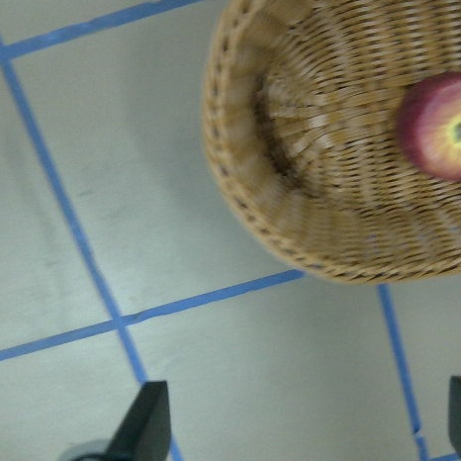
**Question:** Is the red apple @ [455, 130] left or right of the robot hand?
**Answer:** The red apple @ [455, 130] lies to the gripper's right.

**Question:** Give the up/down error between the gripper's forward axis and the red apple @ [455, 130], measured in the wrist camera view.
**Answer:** Relative to where the jaws point in the wrist view, the red apple @ [455, 130] is 102 millimeters up.

